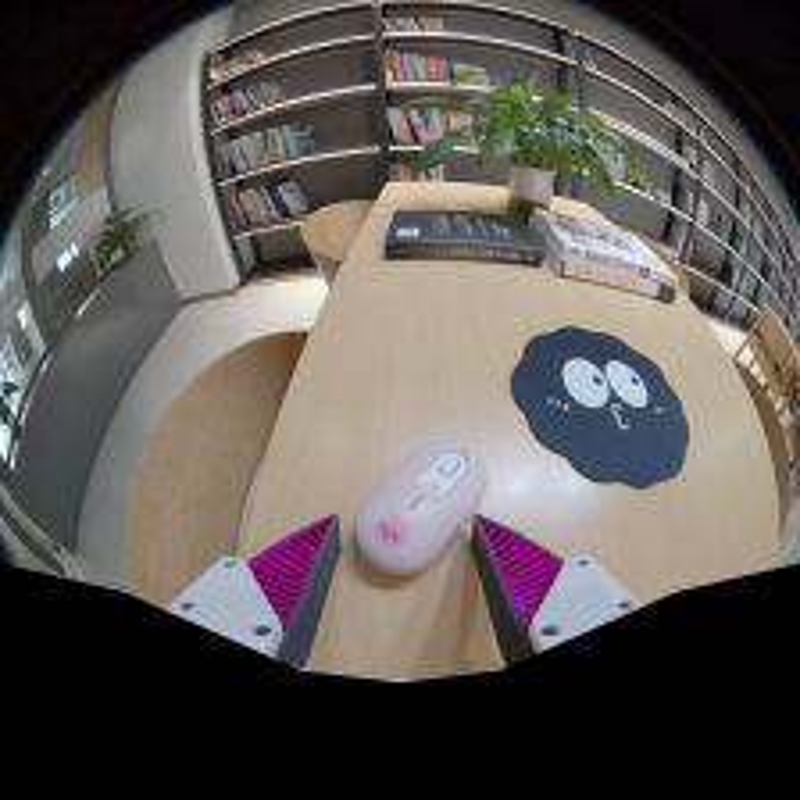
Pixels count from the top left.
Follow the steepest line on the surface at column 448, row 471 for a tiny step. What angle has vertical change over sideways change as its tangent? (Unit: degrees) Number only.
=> 12
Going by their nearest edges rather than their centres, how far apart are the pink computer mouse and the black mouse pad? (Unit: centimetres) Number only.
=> 7.2
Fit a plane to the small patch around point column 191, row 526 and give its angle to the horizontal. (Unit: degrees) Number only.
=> 67
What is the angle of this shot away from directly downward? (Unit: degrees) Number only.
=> 39
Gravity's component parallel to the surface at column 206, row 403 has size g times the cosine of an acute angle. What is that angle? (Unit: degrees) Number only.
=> 20
